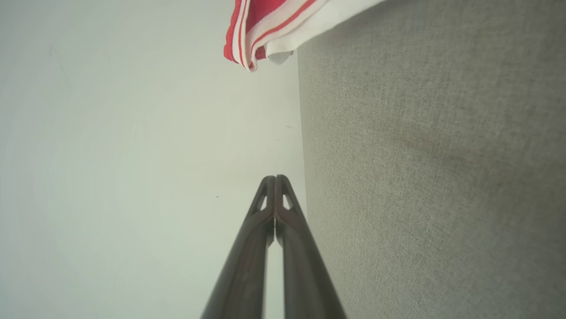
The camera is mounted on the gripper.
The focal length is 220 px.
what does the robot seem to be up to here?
it's hard to be sure, but it may be about to reach for the cloth, as the gripper isn't holding anything yet.
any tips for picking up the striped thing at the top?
pinch a loose fold of the fabric between the gripper tips and lift it gently.
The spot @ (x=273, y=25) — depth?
138 millimeters.
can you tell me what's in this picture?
a dark two-fingered gripper points toward a grey fabric-like surface beside a plain pale area, with a red and white striped cloth partly in view at the top.
